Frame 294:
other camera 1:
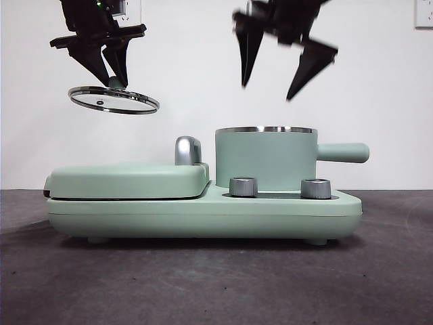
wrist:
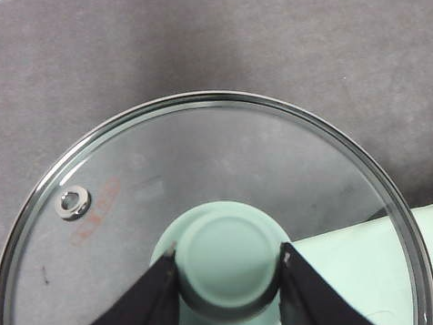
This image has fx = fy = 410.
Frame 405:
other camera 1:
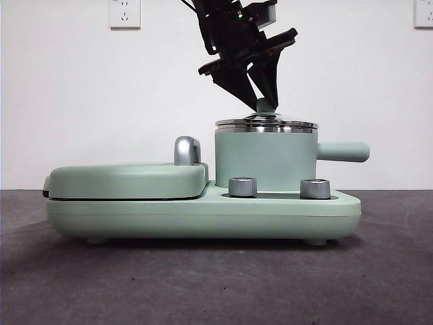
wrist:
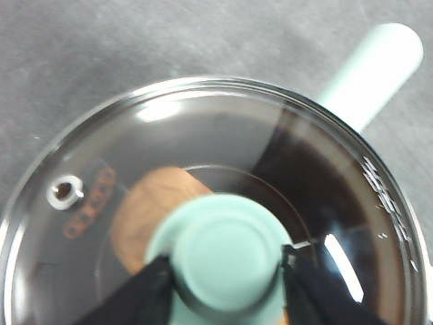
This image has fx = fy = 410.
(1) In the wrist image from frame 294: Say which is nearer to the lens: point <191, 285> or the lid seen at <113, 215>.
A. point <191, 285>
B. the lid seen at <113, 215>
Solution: A
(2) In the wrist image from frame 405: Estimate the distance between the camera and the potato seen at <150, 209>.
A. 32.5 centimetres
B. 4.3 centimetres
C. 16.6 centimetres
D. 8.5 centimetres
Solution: C
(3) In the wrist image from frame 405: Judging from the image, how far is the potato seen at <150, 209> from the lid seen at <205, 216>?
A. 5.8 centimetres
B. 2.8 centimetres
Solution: A
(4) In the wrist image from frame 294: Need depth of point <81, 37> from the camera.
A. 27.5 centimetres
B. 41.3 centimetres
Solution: B
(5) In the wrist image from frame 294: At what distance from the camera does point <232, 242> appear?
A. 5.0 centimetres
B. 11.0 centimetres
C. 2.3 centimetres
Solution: B
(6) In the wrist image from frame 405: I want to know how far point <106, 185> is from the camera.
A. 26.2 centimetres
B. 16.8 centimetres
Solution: B
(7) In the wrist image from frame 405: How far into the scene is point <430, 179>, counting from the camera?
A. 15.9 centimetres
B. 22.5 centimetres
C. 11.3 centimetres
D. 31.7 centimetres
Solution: D
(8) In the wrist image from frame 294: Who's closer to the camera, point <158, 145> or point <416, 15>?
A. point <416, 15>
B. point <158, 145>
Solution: B
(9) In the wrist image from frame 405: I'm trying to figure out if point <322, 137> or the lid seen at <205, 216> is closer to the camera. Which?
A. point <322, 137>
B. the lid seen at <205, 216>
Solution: B
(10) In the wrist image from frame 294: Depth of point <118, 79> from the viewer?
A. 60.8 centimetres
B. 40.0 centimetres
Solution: B
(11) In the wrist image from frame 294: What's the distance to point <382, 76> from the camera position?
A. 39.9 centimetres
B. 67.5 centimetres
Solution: A
